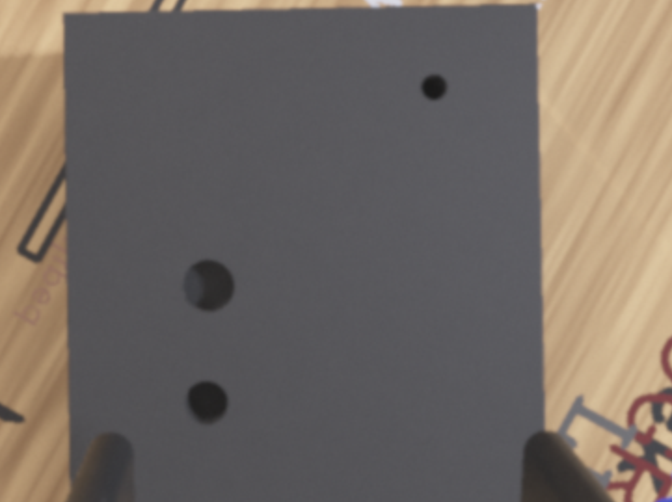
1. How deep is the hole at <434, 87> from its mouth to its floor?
0.008 metres.
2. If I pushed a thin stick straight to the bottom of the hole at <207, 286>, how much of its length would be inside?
0.005 metres.
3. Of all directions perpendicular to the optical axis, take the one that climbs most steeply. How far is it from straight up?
86°.
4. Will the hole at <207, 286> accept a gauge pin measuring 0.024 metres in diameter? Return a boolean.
False
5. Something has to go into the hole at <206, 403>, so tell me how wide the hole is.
0.009 metres.
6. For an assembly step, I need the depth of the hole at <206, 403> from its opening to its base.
0.007 metres.
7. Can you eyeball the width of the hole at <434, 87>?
0.006 metres.
